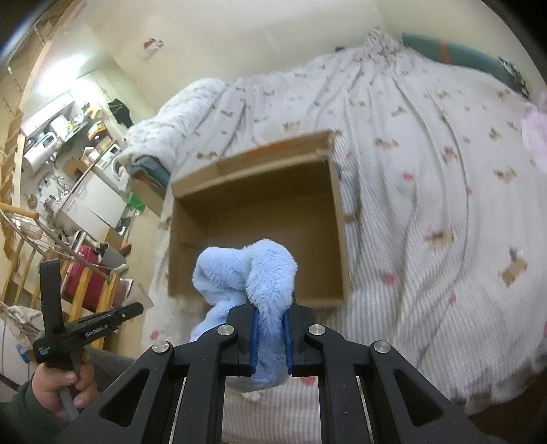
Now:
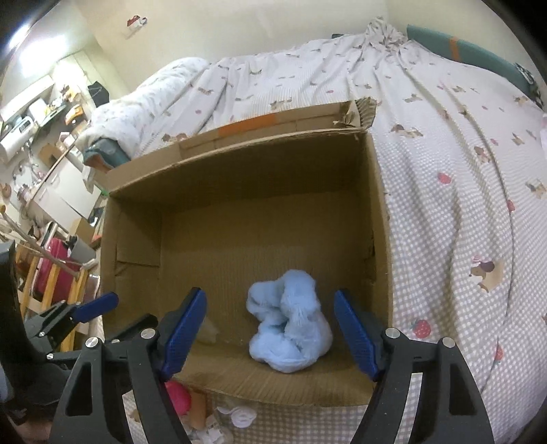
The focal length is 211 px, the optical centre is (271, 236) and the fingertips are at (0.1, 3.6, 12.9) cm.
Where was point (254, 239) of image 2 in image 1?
[271, 226]
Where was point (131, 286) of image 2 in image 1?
[188, 260]
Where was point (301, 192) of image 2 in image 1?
[300, 194]
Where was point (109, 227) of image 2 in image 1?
[175, 221]
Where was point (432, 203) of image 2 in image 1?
[397, 195]
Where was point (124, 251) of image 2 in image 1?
[185, 237]
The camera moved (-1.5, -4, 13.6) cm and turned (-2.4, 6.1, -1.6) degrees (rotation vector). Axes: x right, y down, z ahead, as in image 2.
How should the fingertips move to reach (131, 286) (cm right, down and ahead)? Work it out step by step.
In image 1: (188, 260)
Lens distortion: too large to triangulate
Estimated depth ≈ 22.8 cm
Right of the camera ≈ -18.5 cm
Down from the camera ≈ 6.6 cm
From the fingertips = (right, down, depth) − fingertips = (-18.5, 6.6, 22.8) − (0.1, 3.6, 12.9) = (-18.6, 3.0, 9.9) cm
Would closing now pinch that exact spot? no
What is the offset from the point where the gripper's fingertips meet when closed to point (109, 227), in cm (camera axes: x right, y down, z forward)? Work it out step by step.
In image 1: (175, 221)
Lens distortion: too large to triangulate
Estimated depth ≈ 20.1 cm
Right of the camera ≈ -19.8 cm
Down from the camera ≈ -1.2 cm
From the fingertips = (right, down, depth) − fingertips = (-19.8, -1.2, 20.1) − (0.1, 3.6, 12.9) = (-19.9, -4.8, 7.2) cm
Would closing now pinch that exact spot? no
